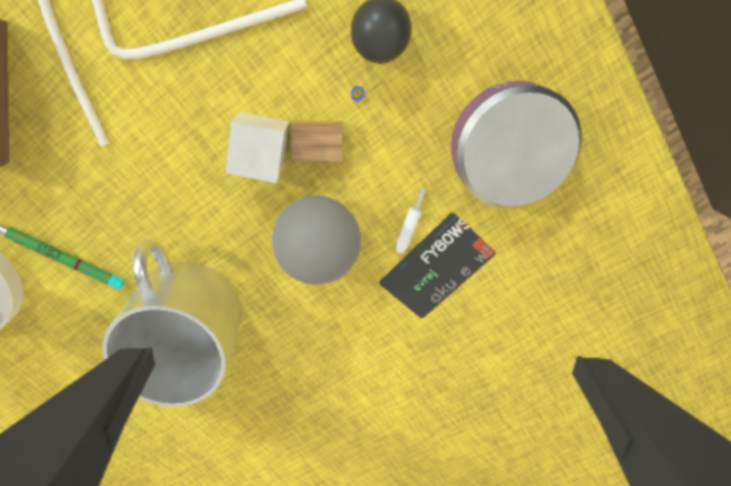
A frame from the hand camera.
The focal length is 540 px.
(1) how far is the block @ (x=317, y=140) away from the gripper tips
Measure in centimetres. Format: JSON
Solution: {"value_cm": 31.5}
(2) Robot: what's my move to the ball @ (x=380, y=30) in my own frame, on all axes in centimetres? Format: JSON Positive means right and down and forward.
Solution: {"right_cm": 1.7, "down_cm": -3.3, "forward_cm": 28.8}
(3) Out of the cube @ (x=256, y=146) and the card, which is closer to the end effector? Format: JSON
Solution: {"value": "cube"}
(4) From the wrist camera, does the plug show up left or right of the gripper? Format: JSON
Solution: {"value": "right"}
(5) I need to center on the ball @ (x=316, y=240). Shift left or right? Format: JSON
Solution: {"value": "left"}
